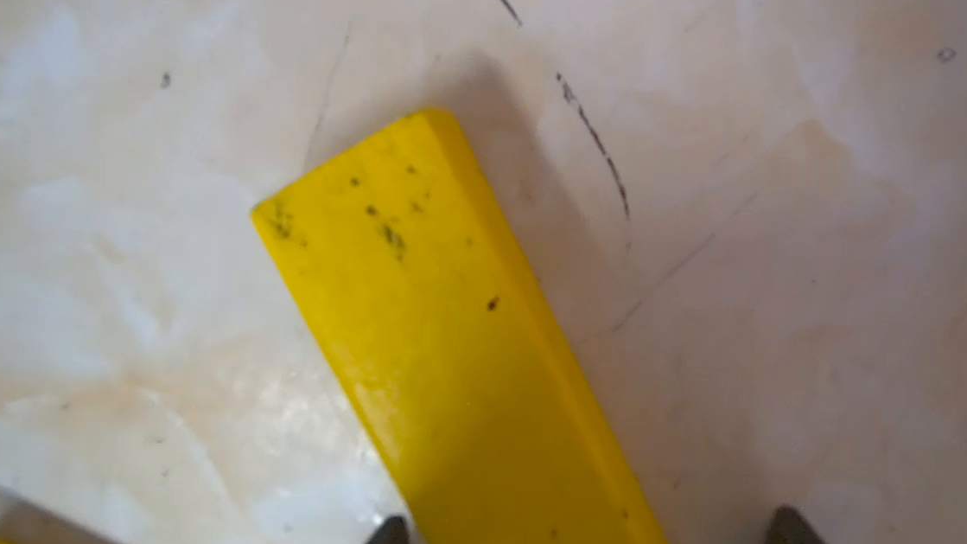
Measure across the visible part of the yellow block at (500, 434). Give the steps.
Actual span ≈ 3.2 cm
Edges: (399, 487), (589, 389)
Apparent span = √((589 - 399)² + (487 - 389)²) = 214 px
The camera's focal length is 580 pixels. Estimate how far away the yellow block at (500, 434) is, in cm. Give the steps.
Depth = focal length · actual span / apparent span = 580 · 3.2 / 214 = 8.7 cm
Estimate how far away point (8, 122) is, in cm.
10.0
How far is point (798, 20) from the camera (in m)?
0.093
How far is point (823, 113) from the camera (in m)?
0.094
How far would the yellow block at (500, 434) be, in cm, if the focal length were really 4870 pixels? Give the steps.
Depth = focal length · actual span / apparent span = 4870 · 3.2 / 214 = 72.8 cm
